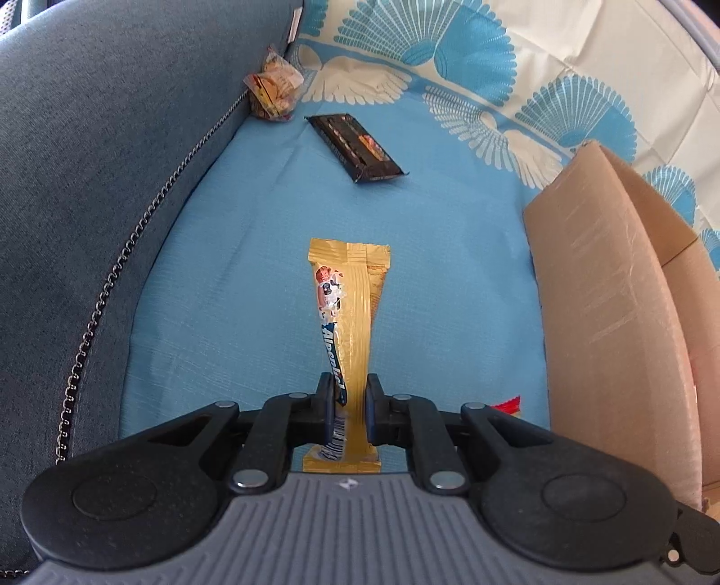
> Give me the range from the camera to the gold bar @ 348,311. Report lengths in meters. Just the number.
0.142
> Find the depth of the surface at 547,416. Report lengths in meters. Just the number.
0.231
> Measure the straight-line distance from the gold bar @ 348,311 to the surface at 592,265. Report lengths in meters. Just the number.
0.224
